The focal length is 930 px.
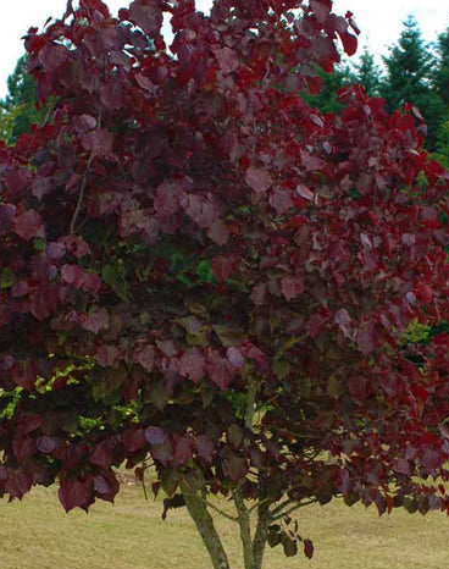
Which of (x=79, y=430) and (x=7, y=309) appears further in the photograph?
(x=79, y=430)

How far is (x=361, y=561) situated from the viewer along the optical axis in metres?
6.99

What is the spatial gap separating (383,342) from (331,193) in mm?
562

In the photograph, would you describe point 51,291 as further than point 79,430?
No

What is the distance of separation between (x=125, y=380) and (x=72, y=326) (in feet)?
0.83

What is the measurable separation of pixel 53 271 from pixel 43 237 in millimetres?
152

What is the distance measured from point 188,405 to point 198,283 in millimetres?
565

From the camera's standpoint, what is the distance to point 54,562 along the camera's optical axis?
20.8ft

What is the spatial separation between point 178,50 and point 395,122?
2.83ft

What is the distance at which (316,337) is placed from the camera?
3163 mm

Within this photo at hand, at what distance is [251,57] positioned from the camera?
11.2 ft

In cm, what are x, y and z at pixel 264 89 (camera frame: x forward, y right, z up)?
(341, 14, 70)

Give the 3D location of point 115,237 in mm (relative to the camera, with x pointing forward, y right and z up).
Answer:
(3393, -397, 171)

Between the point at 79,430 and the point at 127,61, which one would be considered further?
the point at 79,430

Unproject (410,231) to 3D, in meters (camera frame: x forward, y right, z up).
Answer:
(3.44, 0.68, 0.19)

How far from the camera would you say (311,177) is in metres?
3.38

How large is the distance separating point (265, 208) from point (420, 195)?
0.64 meters

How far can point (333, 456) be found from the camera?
367 cm

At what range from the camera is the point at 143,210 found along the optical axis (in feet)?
9.91

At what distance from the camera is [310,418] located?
381cm

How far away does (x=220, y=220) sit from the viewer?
304 centimetres
